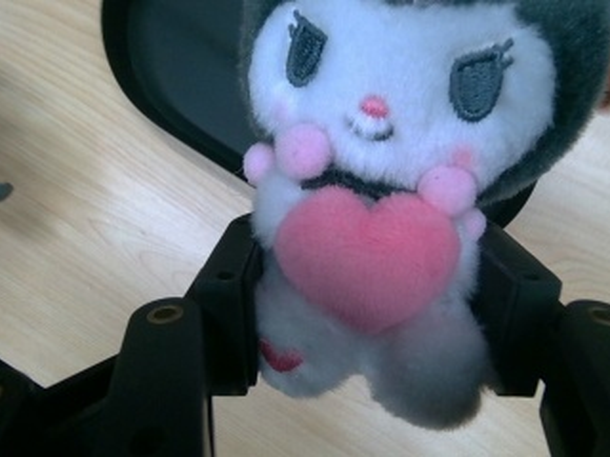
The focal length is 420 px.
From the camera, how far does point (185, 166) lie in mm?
302

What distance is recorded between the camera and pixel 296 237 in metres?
0.07

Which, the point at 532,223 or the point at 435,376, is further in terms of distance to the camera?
the point at 532,223

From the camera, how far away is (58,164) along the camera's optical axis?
31.8cm

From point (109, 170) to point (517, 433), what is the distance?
0.35 m

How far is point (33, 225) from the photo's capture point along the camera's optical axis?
0.33 meters

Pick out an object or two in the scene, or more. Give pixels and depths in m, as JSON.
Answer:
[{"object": "black oval tray", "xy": [159, 79], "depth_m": 0.296}, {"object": "pink heart", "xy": [368, 259], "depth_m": 0.063}, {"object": "wooden counter", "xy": [65, 218], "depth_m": 0.321}]

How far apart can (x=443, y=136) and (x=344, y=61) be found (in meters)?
0.02

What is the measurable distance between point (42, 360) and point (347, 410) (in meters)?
0.24

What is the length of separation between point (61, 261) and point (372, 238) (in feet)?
1.07

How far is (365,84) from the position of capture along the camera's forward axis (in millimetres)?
63

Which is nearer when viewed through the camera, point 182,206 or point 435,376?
point 435,376

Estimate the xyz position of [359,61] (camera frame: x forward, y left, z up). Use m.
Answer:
(0.063, -0.008, 0.025)

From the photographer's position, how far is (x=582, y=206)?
26.1 cm

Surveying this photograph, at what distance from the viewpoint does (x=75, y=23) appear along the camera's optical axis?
0.30 metres

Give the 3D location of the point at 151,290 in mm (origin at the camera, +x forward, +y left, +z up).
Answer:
(315, 114, -46)

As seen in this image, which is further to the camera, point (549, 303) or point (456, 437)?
point (456, 437)

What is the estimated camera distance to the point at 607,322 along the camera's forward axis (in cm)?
6.5
